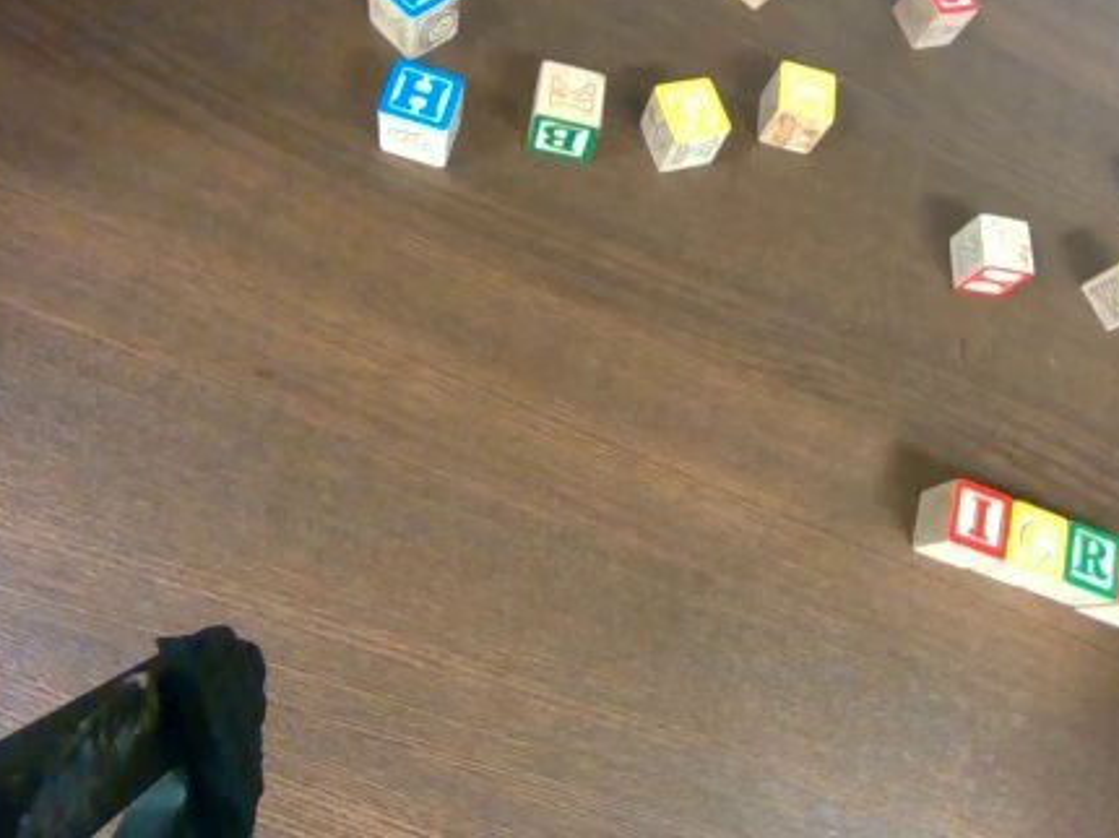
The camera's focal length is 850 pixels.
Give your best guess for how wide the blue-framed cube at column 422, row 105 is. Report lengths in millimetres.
Just about 34 millimetres.
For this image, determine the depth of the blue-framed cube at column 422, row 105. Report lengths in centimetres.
It's 36.2 centimetres away.
